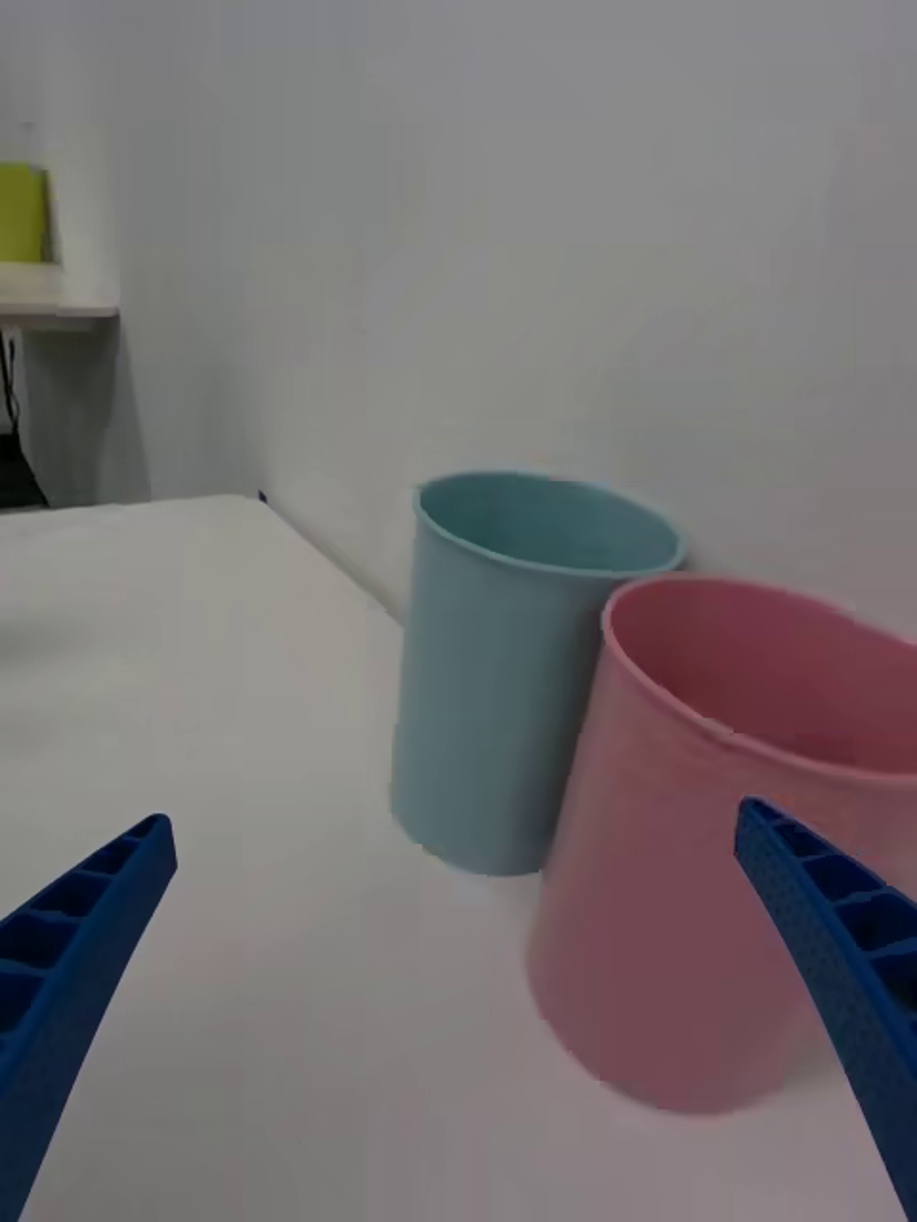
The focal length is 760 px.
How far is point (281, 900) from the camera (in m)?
0.45
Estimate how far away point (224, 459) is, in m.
1.12
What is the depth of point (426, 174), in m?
0.62
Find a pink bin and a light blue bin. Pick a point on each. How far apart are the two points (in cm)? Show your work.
Pink bin: pixel (644, 940), depth ~ 33.2 cm
Light blue bin: pixel (501, 638), depth ~ 39.9 cm
Offset across the image ~ 14.5 cm
Depth offset = 39.9 - 33.2 = 6.7 cm
Distance = sqrt(offset across the image**2 + depth offset**2) = sqrt(14.5**2 + 6.7**2) = 16.0 cm
